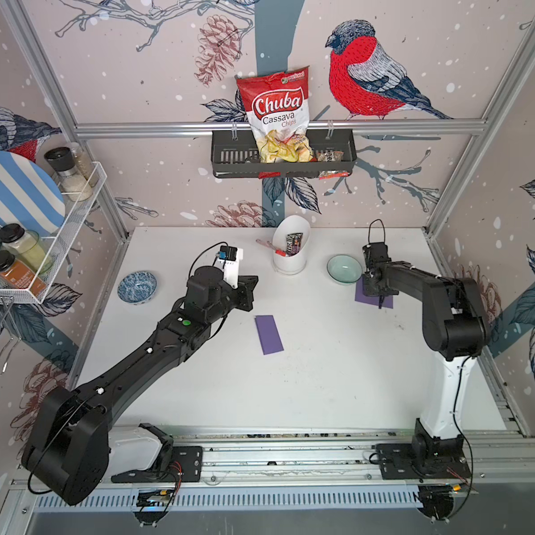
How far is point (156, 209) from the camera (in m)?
1.222
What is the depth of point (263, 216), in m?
1.247
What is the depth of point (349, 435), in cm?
81.5
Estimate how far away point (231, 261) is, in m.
0.709
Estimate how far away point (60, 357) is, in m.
0.911
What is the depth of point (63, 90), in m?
0.877
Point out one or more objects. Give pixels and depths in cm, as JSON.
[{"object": "green sauce jar", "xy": [26, 246], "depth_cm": 65.8}, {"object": "orange sauce jar", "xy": [17, 274], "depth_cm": 62.5}, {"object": "small seed spice jar", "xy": [82, 160], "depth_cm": 86.1}, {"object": "blue patterned bowl", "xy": [138, 287], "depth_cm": 106.6}, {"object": "black lid spice grinder", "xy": [60, 160], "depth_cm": 79.6}, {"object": "red Chuba chips bag", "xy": [277, 105], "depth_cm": 81.5}]
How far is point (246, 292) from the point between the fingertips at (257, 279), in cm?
11.1
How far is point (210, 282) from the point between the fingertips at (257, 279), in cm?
21.9
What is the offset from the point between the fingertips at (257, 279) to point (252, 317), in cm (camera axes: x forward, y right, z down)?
19.2, -1.9, 13.2
